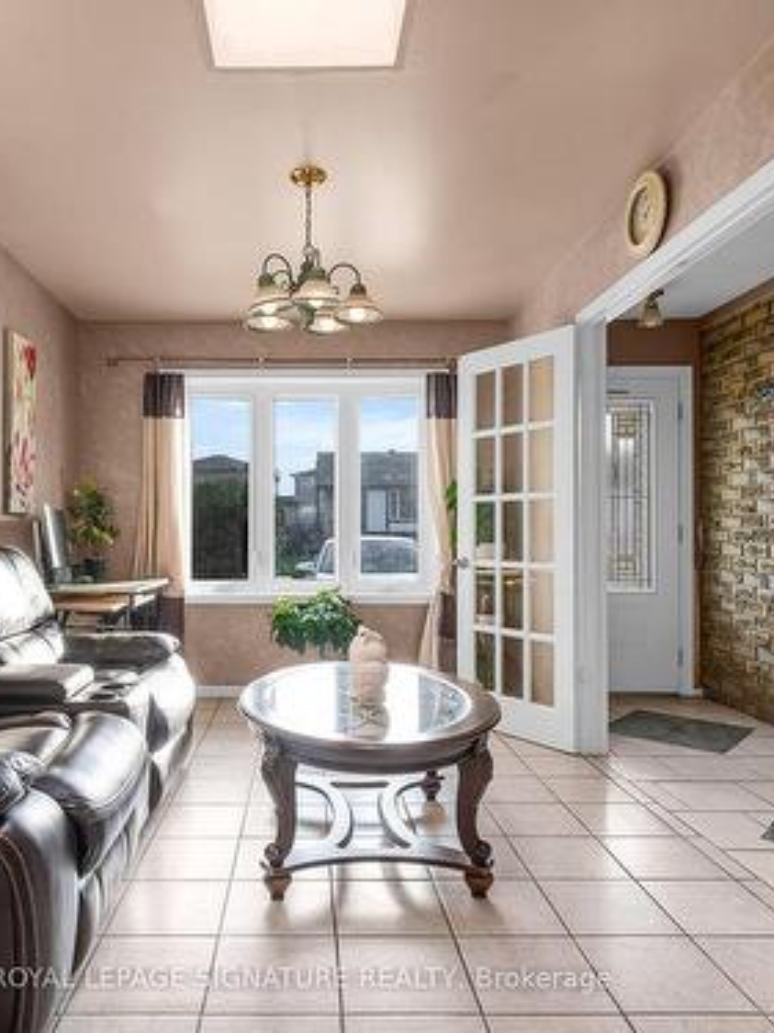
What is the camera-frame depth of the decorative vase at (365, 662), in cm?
282.4
